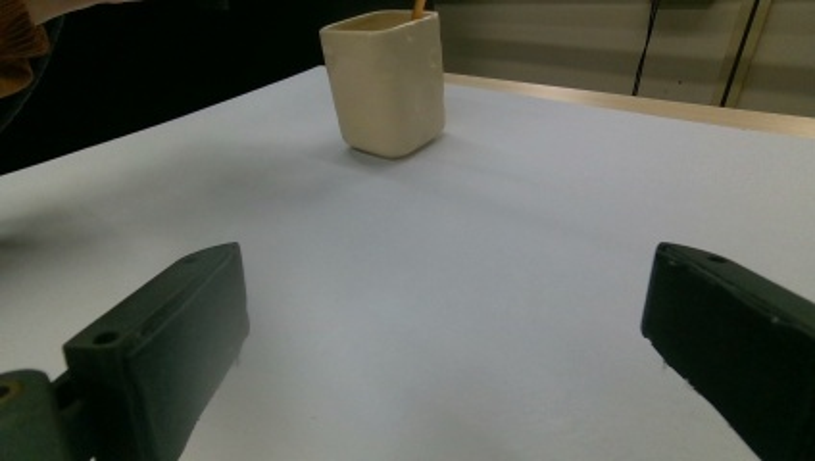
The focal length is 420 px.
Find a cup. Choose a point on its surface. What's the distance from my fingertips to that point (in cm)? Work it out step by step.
Where the fingertips would meet: at (439, 254), depth ≈ 11.2 cm
Cup: at (385, 81), depth ≈ 33.2 cm
Forward = object depth − fingertip depth = 33.2 − 11.2 = 22.0 cm
Right of the fingertips ≈ -2.6 cm
Down from the fingertips ≈ -12.4 cm
Straight-line distance = √(forward² + right² + down²) = √(22.0² + (-2.6)² + (-12.4)²) = 25.4 cm
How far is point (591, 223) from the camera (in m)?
0.270
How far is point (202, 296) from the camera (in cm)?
7.1
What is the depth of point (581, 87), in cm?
145.2
